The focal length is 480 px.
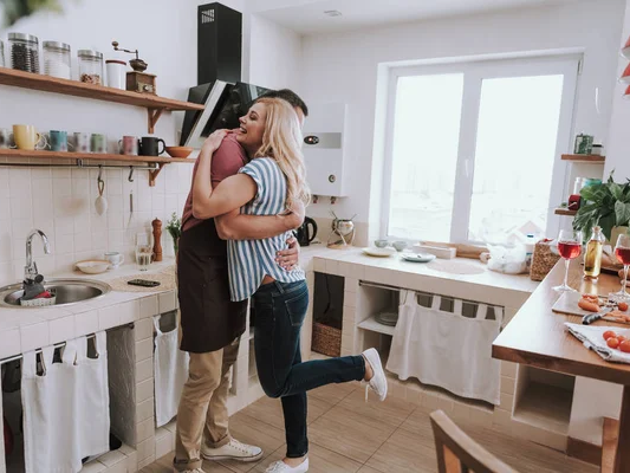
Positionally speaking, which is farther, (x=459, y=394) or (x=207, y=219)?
(x=459, y=394)

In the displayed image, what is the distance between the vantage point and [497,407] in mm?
2480

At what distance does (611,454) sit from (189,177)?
2.56 metres

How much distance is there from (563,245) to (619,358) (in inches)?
27.0

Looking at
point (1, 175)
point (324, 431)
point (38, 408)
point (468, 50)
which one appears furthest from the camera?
point (468, 50)

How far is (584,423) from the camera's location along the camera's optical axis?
7.37ft

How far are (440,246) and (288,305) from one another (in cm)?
178

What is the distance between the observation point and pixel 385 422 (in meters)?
2.56

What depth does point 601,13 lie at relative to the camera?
8.51 feet

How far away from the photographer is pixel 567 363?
1018mm

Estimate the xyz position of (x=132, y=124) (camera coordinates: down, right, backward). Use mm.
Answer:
(-600, -978, -2605)

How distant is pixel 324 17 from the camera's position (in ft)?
10.3

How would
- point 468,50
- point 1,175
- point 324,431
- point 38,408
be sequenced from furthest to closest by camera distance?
point 468,50, point 324,431, point 1,175, point 38,408

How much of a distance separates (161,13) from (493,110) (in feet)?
6.88

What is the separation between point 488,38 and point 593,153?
39.4 inches

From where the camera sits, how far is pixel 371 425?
253 centimetres

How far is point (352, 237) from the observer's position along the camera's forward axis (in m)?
3.49

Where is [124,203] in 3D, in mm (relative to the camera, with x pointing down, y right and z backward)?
(-173, -1013, -2582)

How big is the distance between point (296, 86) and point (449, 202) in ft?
4.78

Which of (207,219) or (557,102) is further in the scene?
(557,102)

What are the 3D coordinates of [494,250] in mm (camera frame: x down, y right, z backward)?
(81, 1066, -2819)

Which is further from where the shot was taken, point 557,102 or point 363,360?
point 557,102

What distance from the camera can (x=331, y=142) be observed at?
347 centimetres
